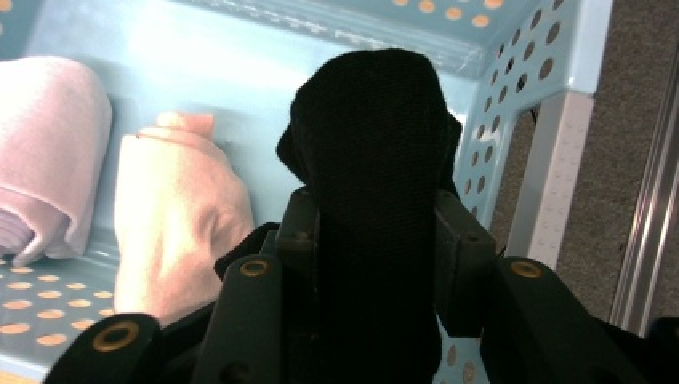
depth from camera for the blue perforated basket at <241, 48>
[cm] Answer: Around 21 centimeters.
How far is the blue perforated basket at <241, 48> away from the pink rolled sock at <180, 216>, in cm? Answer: It's about 11 centimeters.
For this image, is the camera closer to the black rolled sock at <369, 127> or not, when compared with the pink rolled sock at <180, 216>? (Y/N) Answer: Y
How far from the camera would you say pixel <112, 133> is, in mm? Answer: Looks like 205 millimeters.
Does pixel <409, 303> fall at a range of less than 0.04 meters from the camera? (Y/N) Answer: N
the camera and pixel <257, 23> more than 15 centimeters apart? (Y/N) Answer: Y
